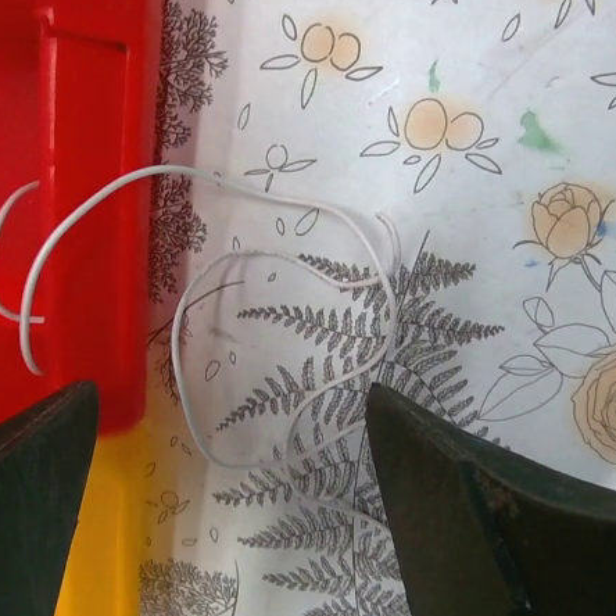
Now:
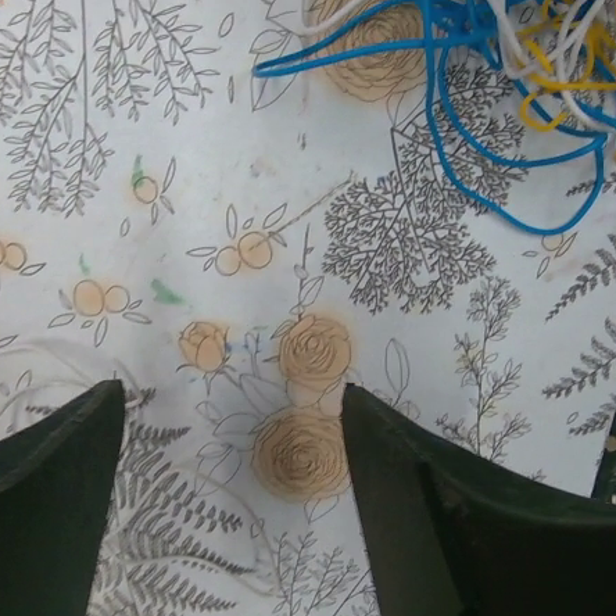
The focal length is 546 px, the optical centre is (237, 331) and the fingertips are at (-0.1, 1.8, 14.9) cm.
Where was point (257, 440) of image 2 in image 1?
[594, 367]
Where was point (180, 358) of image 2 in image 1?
[525, 231]
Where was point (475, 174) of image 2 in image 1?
out of view
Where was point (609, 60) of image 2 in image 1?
out of view
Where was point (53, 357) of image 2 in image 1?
[354, 196]
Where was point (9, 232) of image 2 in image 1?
[347, 17]
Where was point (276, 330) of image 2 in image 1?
out of view
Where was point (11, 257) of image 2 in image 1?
[341, 52]
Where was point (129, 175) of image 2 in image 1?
out of view
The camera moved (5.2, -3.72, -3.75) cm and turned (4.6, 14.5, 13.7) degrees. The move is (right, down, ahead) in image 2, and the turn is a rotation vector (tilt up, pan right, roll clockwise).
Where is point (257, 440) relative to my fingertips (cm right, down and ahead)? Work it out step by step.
Same point in image 1: (594, 367)
Lens distortion: small
With the camera's turn undone = (594, 367) rotated by (-4.6, -14.5, -13.7) degrees = (427, 344)
Disparity in x = 427 - 257 = 170 px
Pixels from centre = 427 - 237 = 190 px
Depth = (focal length × move right - pixels from centre × move ahead) / disparity = (546 × 5.2 - 190 × (-3.75)) / 170 = (2839.2 - (-712.5)) / 170 = 3551.7 / 170 = 20.9 cm
Right of the camera = (x - centre x) × depth / focal length = (257 - 237) × 20.9 / 546 = 0.8 cm
Down from the camera = (y - centre y) × depth / focal length = (440 - 331) × 20.9 / 546 = 4.2 cm
From the fingertips = (right, down, depth) - fingertips = (0.8, 4.2, 20.9) - (-0.1, 1.8, 14.9) = (0.9, 2.4, 6.0) cm
Is that point where the fingertips would close? no
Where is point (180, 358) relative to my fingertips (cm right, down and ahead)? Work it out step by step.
Same point in image 1: (525, 231)
Lens distortion: small
With the camera's turn undone = (525, 231) rotated by (-4.6, -14.5, -13.7) degrees = (342, 239)
Disparity in x = 342 - 180 = 162 px
Pixels from centre = 342 - 237 = 105 px
Depth = (focal length × move right - pixels from centre × move ahead) / disparity = (546 × 5.2 - 105 × (-3.75)) / 162 = (2839.2 - (-393.75)) / 162 = 3232.95 / 162 = 20.0 cm
Right of the camera = (x - centre x) × depth / focal length = (180 - 237) × 20.0 / 546 = -2.1 cm
Down from the camera = (y - centre y) × depth / focal length = (358 - 331) × 20.0 / 546 = 1.0 cm
From the fingertips = (right, down, depth) - fingertips = (-2.1, 1.0, 20.0) - (-0.1, 1.8, 14.9) = (-2.0, -0.8, 5.1) cm
Is that point where the fingertips would close? no
